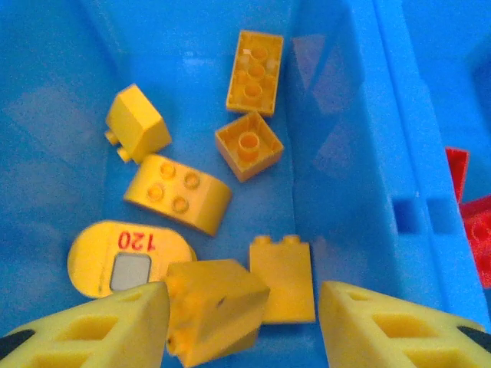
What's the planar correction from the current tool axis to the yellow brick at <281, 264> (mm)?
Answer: right 20 millimeters, down 32 millimeters
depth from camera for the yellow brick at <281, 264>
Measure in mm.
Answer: 155 millimeters
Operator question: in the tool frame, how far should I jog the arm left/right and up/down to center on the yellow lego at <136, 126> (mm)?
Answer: left 64 millimeters, up 25 millimeters
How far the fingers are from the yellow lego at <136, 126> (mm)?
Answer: 130 millimeters
